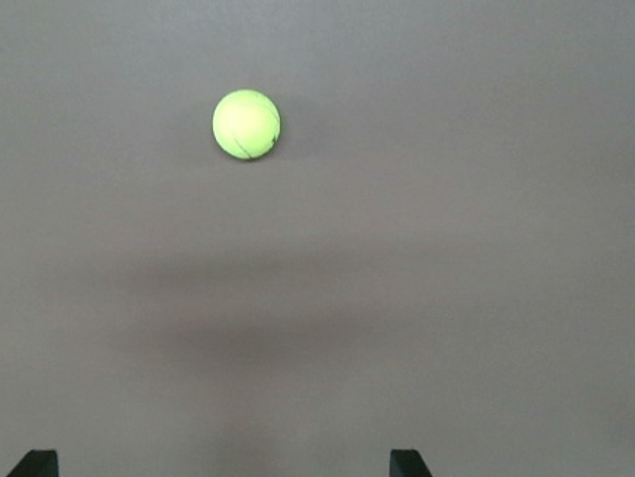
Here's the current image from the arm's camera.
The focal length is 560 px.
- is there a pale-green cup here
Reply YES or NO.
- NO
